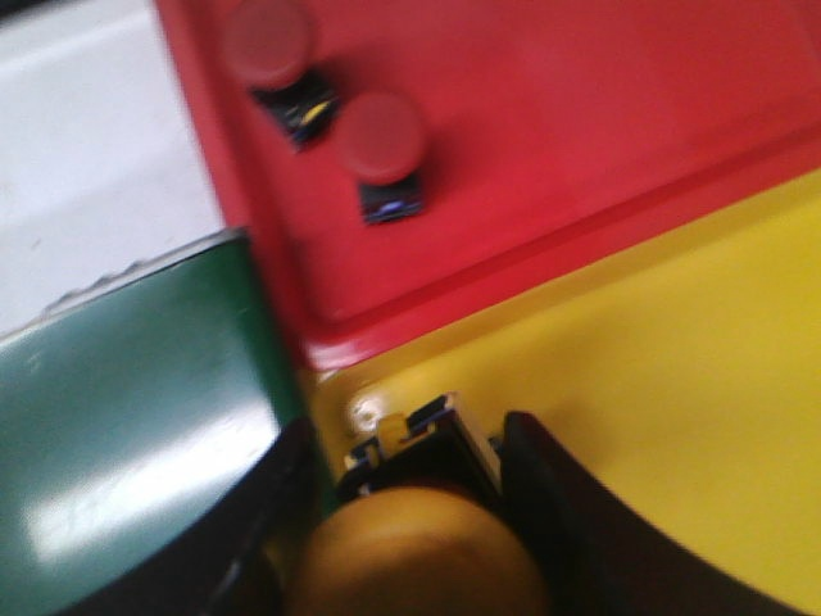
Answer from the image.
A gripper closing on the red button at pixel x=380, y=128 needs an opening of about 35mm.
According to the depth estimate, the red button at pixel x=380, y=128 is 251mm from the camera.
